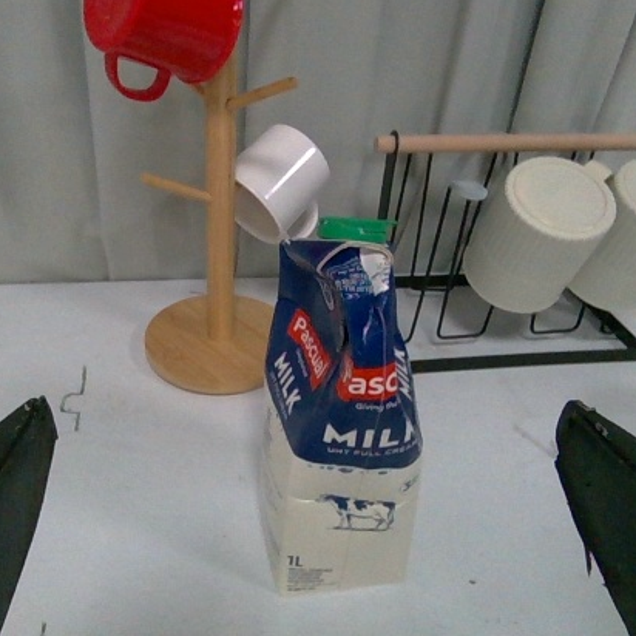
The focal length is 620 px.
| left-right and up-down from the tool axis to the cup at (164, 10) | 4.8 centimetres left, 2.7 centimetres up |
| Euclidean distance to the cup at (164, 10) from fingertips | 29.0 centimetres |
